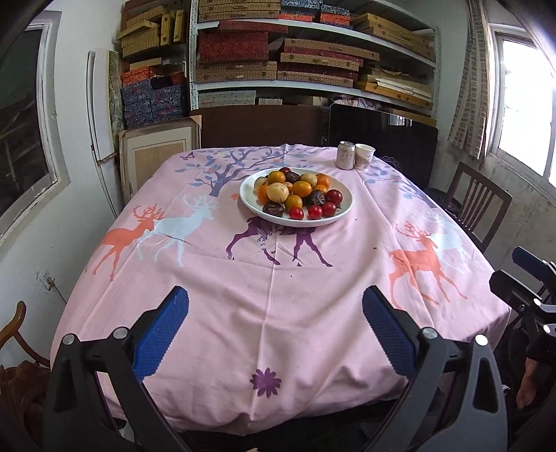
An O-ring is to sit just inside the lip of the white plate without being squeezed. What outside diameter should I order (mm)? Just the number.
244
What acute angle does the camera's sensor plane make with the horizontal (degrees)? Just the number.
55
